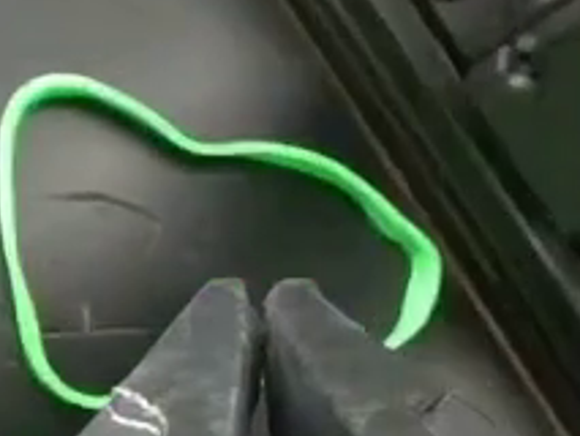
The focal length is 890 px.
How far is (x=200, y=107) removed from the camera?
5.30 inches

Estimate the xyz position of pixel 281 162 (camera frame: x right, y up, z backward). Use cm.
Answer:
(-0.2, 0.9, -13.7)

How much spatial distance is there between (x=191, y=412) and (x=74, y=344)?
5.5 centimetres

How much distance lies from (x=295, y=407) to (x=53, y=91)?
0.062 meters

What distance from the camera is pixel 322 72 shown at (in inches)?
5.62

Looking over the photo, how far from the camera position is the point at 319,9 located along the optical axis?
5.55 inches

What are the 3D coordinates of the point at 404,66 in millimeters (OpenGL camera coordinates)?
(17, 23, -133)

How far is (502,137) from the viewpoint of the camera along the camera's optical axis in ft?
0.415

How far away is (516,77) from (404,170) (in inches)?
1.17

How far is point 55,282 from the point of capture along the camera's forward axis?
0.122 m

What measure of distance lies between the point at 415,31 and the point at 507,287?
0.137ft

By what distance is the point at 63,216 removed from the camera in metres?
0.124

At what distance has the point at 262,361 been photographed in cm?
10.0

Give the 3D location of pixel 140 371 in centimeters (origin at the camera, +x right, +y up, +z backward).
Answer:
(-1.4, -1.4, -7.9)

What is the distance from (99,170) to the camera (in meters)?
0.127

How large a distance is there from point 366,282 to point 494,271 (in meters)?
0.020

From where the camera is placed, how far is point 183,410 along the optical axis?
0.072 m

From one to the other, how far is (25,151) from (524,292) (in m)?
0.077
